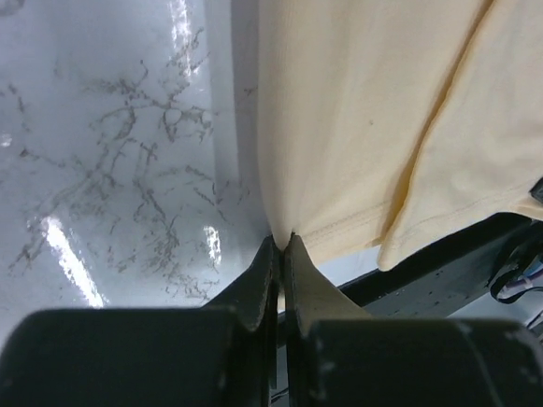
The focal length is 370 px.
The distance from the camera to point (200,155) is 11 cm.
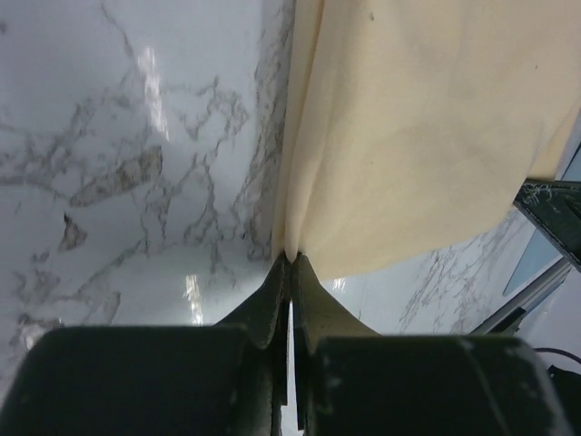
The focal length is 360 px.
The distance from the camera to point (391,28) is 12 cm.
